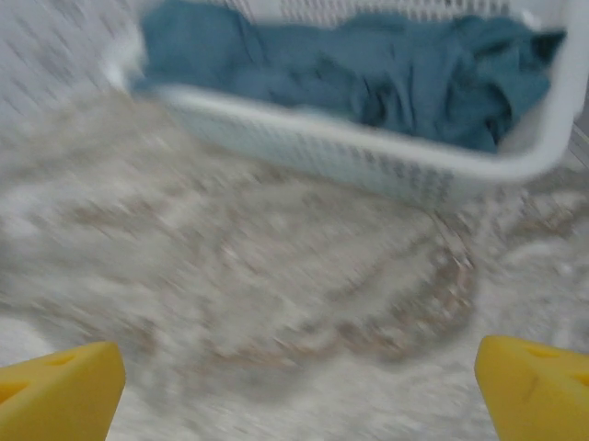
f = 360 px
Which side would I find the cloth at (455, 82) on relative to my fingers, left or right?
right
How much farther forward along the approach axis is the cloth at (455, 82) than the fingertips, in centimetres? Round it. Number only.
18
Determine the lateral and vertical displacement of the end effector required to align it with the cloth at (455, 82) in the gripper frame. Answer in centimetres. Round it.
right by 10, up by 5
